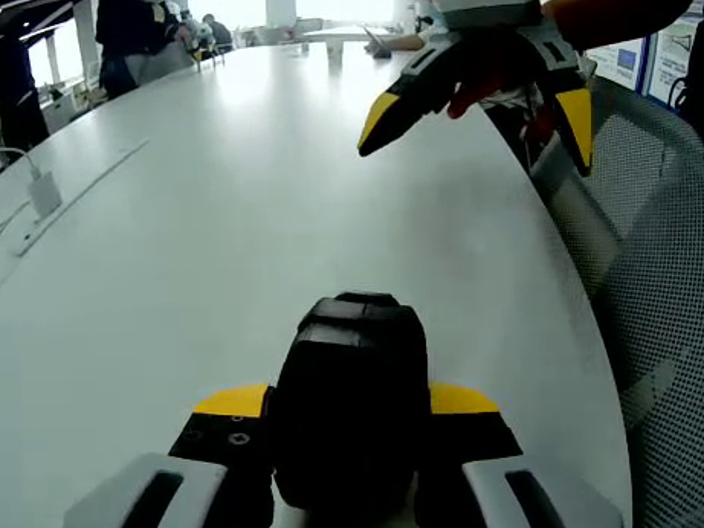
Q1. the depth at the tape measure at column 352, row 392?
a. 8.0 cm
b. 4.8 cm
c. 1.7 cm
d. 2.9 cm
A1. a

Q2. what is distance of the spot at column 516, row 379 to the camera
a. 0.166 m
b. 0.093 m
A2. a

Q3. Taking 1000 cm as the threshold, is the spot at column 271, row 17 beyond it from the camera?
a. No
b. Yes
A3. a

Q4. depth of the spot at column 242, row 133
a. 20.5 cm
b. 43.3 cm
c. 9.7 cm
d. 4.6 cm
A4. b

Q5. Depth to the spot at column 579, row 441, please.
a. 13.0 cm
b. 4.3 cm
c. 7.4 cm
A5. a

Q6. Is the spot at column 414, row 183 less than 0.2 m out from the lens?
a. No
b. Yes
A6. a

